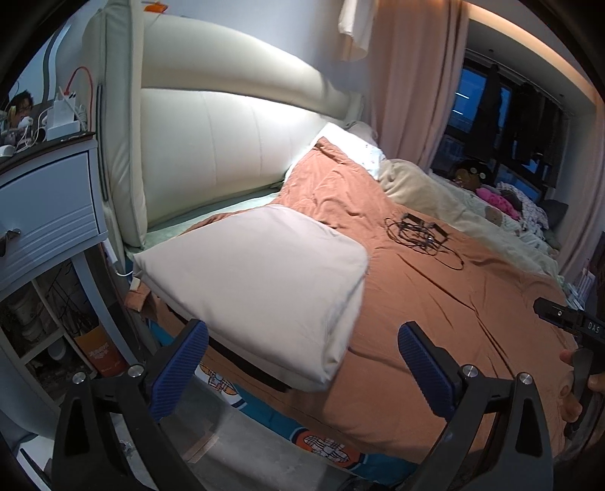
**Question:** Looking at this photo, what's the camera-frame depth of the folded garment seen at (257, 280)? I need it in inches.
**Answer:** 12.5 inches

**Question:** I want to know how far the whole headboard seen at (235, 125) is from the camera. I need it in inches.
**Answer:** 25.9 inches

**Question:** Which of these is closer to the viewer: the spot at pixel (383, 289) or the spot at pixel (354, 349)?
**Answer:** The spot at pixel (354, 349)

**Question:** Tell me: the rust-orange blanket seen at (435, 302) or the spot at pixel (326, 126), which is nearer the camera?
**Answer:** The rust-orange blanket seen at (435, 302)

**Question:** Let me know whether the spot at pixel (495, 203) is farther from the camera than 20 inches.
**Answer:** Yes

